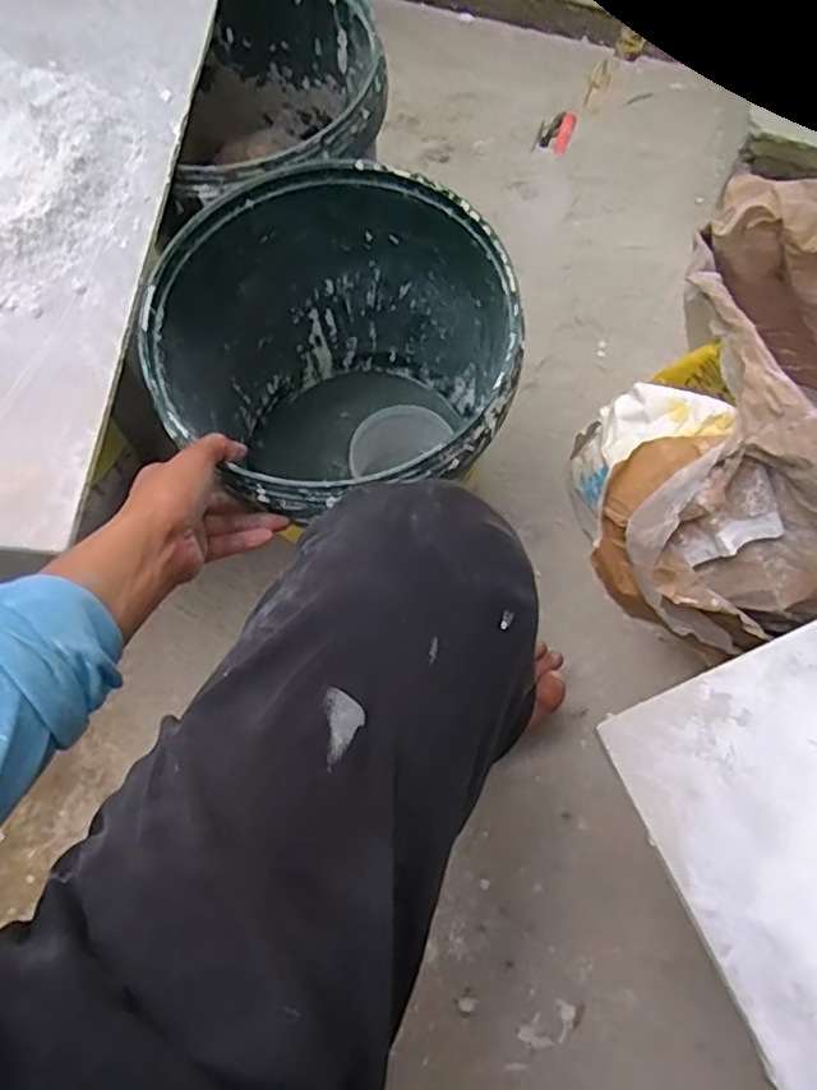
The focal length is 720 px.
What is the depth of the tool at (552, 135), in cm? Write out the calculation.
Opposite edges: (569, 111), (554, 153)
Physical size parallel to the image plane ≈ 6.8 cm
Size in pixels = sqrt((569 - 554)^2 + (153 - 111)^2) = 45 px
Depth = focal length * physical size / size in pixels = 720 * 6.8 / 45 = 108.8 cm
